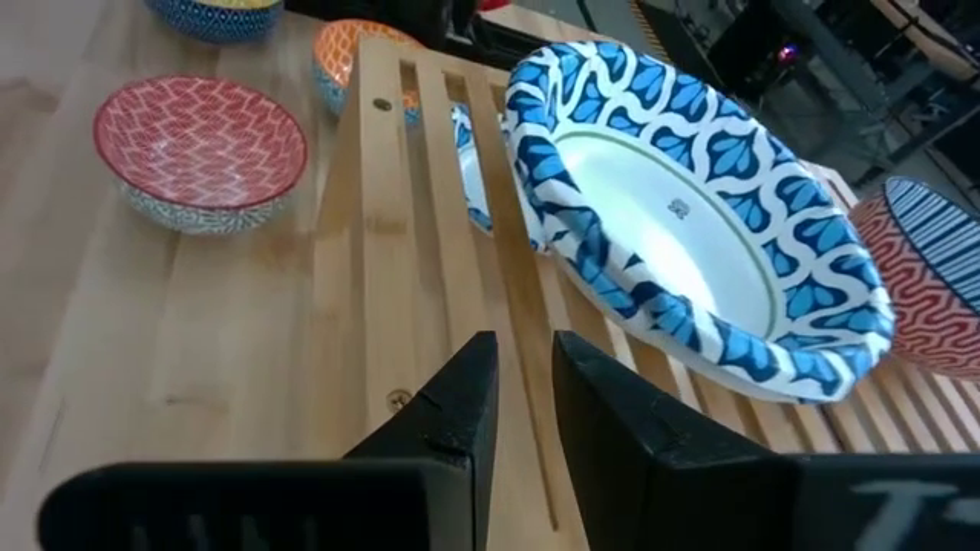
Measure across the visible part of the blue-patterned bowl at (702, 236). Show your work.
Actual size ≈ 16.5 cm
Edge pixels: (513, 72), (865, 374)
Size in pixels = sqrt((865 - 513)^2 + (374 - 72)^2) = 464 px
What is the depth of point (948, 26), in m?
3.023
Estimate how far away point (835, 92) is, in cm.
328.1
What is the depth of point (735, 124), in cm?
26.5
